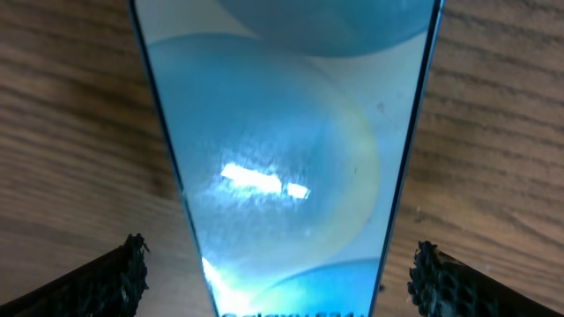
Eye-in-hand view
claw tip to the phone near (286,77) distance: 6 centimetres.
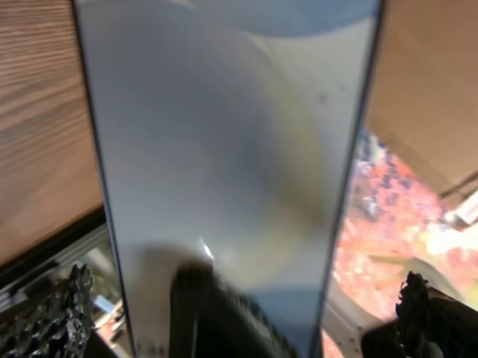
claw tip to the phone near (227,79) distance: 6 centimetres.
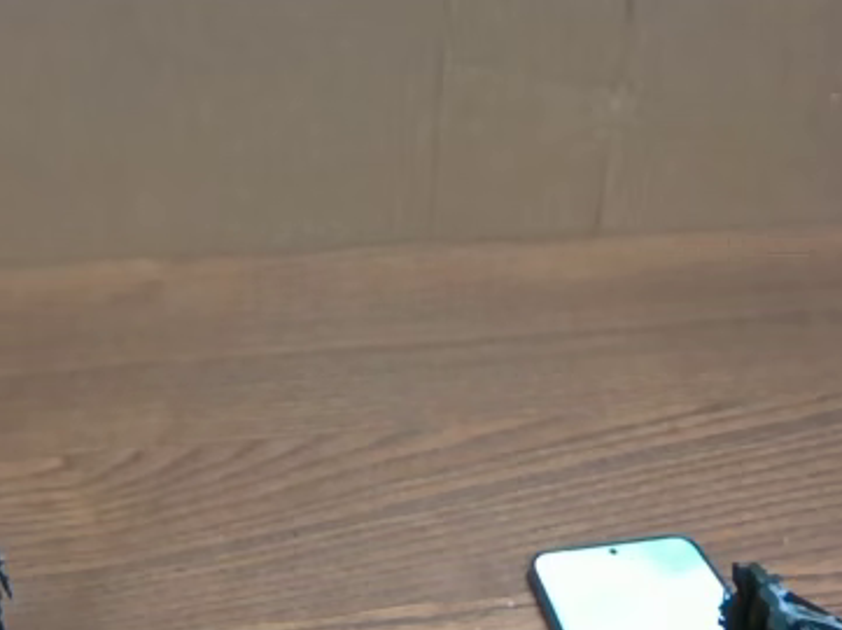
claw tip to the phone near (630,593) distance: 25 centimetres.
